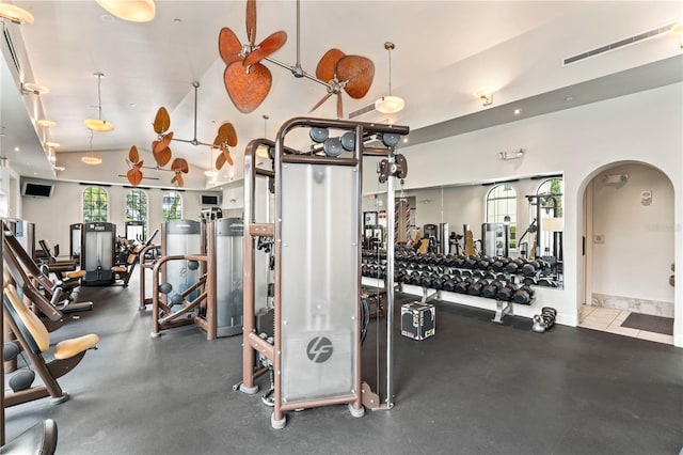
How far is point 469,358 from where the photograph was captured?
3.53m

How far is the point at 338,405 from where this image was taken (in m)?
2.56

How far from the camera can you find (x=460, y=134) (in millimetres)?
6238

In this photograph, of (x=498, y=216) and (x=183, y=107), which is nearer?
(x=498, y=216)

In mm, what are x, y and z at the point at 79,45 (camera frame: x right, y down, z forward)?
(-4338, -3013, 5309)

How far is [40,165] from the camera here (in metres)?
10.4

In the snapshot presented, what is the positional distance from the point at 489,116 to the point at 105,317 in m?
7.02

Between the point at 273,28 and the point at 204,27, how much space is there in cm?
111

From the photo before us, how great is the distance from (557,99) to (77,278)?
920cm

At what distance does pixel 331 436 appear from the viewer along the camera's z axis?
86.0 inches

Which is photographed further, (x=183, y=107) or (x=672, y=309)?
(x=183, y=107)

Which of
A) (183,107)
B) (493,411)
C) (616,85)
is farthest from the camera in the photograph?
(183,107)

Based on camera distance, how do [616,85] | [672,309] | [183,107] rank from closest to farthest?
1. [616,85]
2. [672,309]
3. [183,107]

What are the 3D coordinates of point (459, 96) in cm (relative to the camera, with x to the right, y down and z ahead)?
(196, -218, 534)

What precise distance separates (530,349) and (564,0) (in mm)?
4330

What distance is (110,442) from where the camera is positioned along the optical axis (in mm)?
2119

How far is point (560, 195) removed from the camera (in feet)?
16.3

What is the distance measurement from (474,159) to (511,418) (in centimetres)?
468

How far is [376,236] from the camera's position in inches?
297

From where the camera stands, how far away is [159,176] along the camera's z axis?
15.5 meters

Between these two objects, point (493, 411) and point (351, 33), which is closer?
point (493, 411)

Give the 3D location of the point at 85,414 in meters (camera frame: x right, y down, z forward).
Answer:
(-1.95, 1.43, 2.44)

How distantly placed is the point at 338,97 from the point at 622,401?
3767 millimetres
